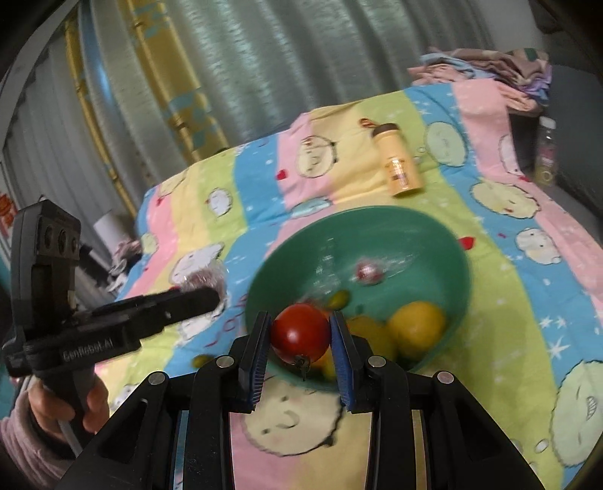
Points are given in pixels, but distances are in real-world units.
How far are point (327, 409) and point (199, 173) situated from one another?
2.086 feet

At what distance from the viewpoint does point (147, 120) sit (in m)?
0.814

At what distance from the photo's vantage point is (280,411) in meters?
0.187

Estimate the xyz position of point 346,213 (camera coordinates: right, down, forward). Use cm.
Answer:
(5.5, -5.2, 26.8)

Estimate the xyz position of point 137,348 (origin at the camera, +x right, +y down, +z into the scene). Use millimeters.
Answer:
(-82, 46, 91)

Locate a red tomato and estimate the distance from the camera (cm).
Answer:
(299, 331), 10.6 cm

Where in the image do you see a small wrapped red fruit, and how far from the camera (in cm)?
(369, 271), 25.6 cm

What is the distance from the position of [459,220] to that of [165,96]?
1.150 meters

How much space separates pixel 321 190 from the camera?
1.625 feet

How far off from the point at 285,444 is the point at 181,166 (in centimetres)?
119.2

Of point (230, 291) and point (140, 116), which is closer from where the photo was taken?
point (230, 291)

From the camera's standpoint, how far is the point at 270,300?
0.807ft

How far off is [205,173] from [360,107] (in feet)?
1.432

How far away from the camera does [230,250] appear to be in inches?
20.21

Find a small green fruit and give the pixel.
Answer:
[202, 360]

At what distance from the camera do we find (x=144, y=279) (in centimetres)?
58.6

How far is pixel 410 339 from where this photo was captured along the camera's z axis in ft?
0.500

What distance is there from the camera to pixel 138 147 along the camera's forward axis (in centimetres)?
86.2

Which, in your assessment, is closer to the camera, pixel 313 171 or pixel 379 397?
pixel 379 397
